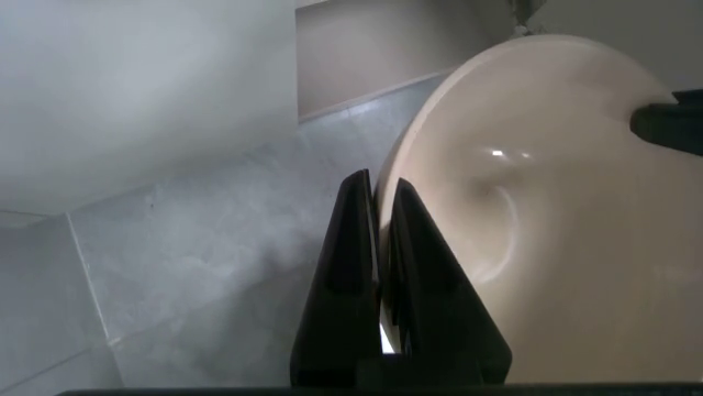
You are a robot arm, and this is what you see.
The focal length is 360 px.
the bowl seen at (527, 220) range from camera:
173 mm
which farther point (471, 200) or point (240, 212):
point (240, 212)
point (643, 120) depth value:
140 mm
